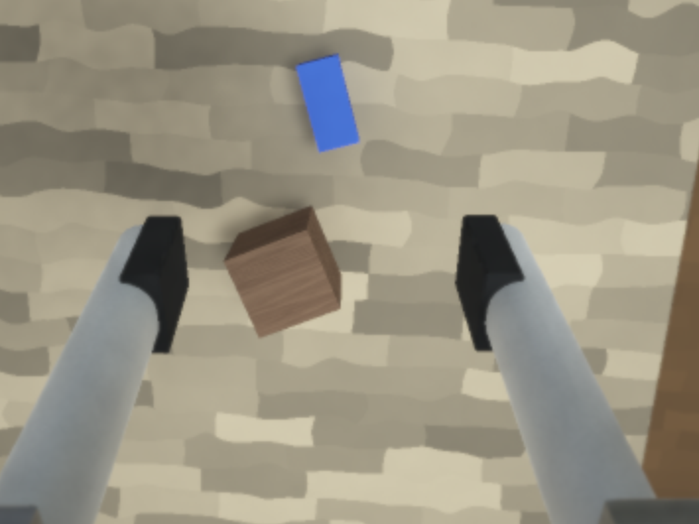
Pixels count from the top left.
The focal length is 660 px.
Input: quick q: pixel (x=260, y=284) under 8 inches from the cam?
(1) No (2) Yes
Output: (1) No
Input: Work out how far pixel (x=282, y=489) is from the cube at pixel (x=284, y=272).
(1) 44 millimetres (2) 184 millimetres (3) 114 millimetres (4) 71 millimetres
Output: (2) 184 millimetres
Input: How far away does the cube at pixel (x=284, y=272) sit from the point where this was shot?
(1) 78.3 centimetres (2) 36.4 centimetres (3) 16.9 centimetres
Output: (2) 36.4 centimetres
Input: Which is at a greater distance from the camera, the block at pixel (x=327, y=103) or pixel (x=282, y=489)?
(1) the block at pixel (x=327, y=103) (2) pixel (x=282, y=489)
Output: (2) pixel (x=282, y=489)
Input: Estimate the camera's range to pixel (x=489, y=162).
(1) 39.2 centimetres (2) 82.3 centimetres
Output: (1) 39.2 centimetres
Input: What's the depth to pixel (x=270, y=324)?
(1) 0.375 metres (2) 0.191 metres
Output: (1) 0.375 metres
